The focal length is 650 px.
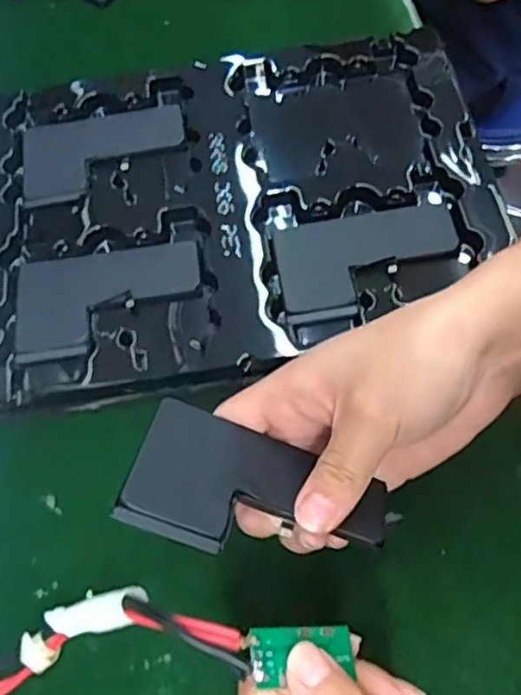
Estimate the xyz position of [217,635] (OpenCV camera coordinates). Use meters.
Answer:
(-0.014, 0.092, 0.211)

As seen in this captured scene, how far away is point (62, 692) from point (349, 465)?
15.3cm

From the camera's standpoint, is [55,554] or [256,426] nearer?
[256,426]

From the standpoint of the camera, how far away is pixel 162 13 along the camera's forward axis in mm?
443

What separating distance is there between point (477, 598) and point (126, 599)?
0.147 m

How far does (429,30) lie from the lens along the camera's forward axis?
39.8cm

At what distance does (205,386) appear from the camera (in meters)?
0.317

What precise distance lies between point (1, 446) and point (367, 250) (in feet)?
0.682

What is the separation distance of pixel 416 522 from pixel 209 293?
15.1cm

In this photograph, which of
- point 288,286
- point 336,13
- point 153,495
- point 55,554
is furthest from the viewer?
point 336,13

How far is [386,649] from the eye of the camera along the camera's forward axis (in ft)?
0.872

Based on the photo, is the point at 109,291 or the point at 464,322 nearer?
the point at 464,322

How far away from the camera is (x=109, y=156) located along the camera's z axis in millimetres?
384

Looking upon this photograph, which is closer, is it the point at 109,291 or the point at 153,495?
the point at 153,495

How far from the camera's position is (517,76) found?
71.4 cm

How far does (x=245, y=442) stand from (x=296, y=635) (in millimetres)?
72

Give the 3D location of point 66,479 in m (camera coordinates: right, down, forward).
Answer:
(-0.090, 0.062, 0.308)

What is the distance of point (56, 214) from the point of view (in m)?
0.369

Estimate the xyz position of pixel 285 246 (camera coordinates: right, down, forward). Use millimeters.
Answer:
(14, -55, 350)

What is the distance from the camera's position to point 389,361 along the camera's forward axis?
229mm

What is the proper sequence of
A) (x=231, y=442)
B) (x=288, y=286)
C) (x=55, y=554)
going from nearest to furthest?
(x=231, y=442) < (x=55, y=554) < (x=288, y=286)

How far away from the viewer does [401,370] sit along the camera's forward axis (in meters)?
0.226

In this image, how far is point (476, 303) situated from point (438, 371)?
3.5 centimetres
